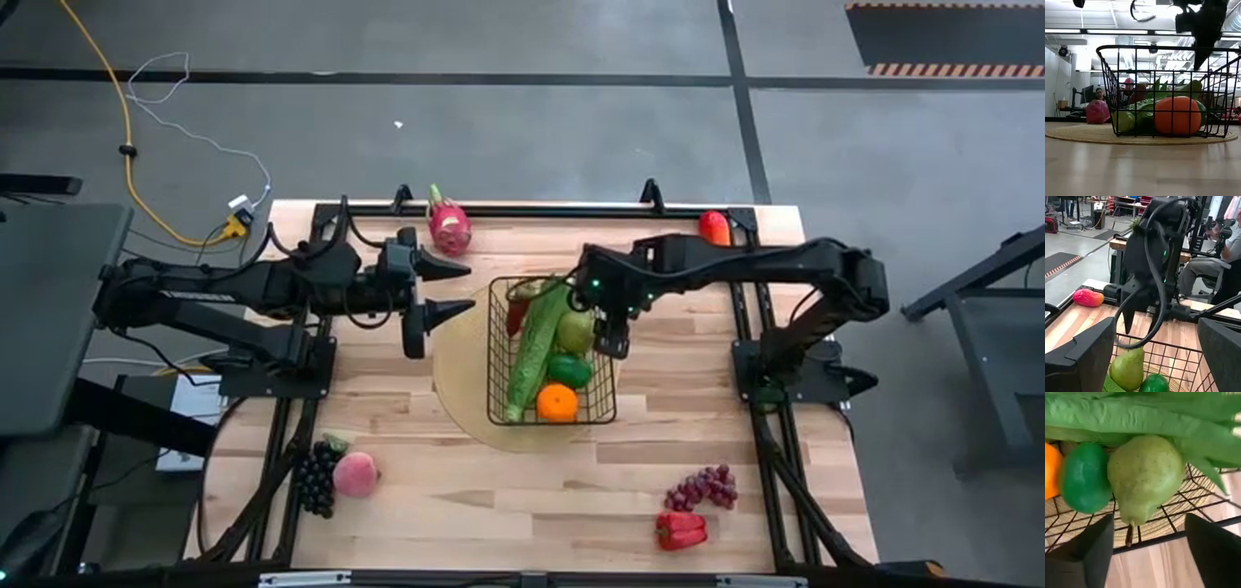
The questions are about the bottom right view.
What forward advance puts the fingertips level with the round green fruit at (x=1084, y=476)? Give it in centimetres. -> Counting only the direction the gripper points, the round green fruit at (x=1084, y=476) is ahead of the jaw tips by 7.3 cm.
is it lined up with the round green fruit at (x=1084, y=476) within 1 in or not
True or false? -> False
